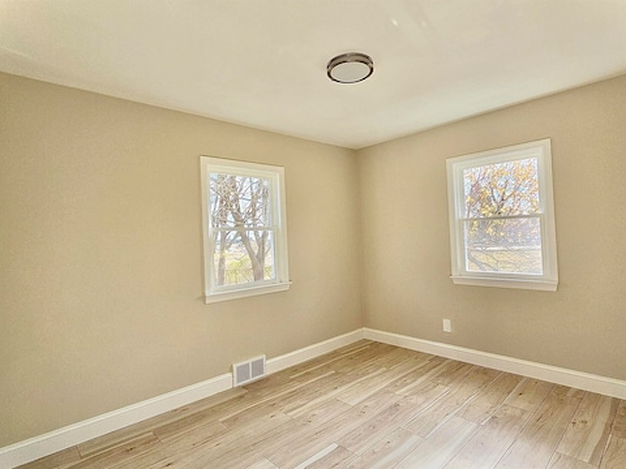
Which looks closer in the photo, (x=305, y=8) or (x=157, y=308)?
(x=305, y=8)

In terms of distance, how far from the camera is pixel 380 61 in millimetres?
2264

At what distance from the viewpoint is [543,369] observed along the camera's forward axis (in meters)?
2.97

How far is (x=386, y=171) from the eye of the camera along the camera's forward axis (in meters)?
4.19

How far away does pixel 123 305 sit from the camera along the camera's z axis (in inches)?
104

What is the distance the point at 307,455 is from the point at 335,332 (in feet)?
6.71

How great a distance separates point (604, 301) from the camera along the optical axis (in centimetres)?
264

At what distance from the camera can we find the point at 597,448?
2053 mm

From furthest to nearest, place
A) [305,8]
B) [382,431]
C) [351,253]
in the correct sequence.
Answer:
1. [351,253]
2. [382,431]
3. [305,8]

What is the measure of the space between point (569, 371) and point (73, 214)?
13.6 ft

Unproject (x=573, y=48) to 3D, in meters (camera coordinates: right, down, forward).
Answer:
(1.69, -1.21, 2.13)

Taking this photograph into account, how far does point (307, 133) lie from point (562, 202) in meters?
2.57

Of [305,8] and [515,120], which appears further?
[515,120]

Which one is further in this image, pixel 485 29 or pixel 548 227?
pixel 548 227

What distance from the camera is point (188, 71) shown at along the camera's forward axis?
7.66ft

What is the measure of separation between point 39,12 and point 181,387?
2.70m

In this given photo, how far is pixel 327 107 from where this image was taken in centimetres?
306

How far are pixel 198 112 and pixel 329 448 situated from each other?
2.89m

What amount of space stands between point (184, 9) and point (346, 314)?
3538 millimetres

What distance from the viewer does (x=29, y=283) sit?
229 centimetres

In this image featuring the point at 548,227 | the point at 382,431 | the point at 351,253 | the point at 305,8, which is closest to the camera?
the point at 305,8

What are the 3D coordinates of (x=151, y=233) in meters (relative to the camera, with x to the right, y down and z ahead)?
(-1.31, -0.01, 2.81)

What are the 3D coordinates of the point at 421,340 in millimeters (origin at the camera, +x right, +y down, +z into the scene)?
(1271, 1233, 3874)
